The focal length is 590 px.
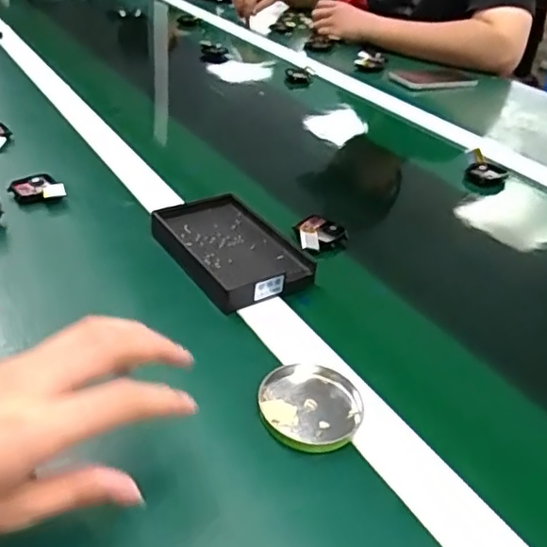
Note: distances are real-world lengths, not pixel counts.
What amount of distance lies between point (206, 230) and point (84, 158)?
0.681 feet

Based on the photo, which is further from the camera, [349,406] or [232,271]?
[232,271]

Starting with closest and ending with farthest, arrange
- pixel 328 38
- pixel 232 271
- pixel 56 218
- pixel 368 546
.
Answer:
pixel 368 546 → pixel 232 271 → pixel 56 218 → pixel 328 38

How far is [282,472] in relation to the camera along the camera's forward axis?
353 millimetres

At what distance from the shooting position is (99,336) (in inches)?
11.62

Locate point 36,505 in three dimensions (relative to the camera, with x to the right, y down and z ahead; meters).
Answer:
(-0.108, 0.105, 0.264)

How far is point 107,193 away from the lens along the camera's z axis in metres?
0.591

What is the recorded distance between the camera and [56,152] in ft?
2.101

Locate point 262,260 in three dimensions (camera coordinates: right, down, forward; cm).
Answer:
(-1.0, -1.1, 49.8)

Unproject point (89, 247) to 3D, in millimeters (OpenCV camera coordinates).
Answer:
(-169, -24, 526)

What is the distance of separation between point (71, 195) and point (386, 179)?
1.039 m

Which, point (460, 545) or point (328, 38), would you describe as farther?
point (328, 38)

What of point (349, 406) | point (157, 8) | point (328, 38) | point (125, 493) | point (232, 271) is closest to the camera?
point (125, 493)

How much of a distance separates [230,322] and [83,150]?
0.323 m

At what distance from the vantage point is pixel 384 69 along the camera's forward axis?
1047mm

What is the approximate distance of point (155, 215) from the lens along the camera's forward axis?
0.528 m

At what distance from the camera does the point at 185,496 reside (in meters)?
0.331

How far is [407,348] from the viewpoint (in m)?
0.519

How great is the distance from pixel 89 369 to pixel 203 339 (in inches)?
6.45

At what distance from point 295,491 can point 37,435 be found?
0.521 ft

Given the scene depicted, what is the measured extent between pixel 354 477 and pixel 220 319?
0.160 metres

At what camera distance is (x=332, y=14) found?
1164 mm
